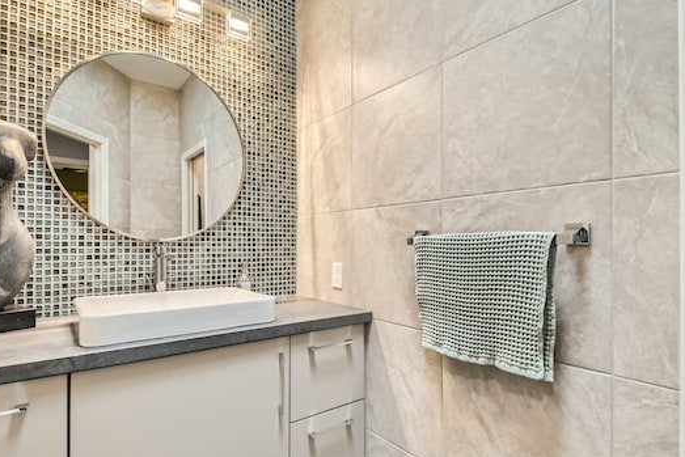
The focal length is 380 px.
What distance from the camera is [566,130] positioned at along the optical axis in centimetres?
96

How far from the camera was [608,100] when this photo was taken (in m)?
0.89

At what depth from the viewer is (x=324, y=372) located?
52.4 inches

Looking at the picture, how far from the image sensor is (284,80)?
74.2 inches

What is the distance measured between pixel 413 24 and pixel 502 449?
134cm

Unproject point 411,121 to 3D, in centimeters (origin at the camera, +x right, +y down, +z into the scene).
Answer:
(23, -36, 133)

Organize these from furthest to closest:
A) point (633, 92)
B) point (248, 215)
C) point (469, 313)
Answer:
point (248, 215) → point (469, 313) → point (633, 92)

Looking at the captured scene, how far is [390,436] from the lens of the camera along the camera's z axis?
4.47 feet

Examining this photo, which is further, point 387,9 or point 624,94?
point 387,9

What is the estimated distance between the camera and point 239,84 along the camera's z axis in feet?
5.69

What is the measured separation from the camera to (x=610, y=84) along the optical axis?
35.0 inches

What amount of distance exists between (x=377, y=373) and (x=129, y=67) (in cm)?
151

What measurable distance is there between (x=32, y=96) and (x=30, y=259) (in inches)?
22.7

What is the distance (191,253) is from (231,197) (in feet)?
0.98

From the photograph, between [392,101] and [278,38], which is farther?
[278,38]

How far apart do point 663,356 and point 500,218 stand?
17.8 inches

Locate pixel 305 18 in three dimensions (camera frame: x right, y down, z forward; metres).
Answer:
(-0.18, -0.99, 1.87)

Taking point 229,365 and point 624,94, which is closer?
point 624,94

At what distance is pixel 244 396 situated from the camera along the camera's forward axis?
1.12 m

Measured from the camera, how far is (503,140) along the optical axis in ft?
3.53

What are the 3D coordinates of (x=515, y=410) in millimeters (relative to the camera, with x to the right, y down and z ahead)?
(458, 487, 1029)

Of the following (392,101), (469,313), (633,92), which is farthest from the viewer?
(392,101)

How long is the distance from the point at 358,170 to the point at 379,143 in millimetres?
144
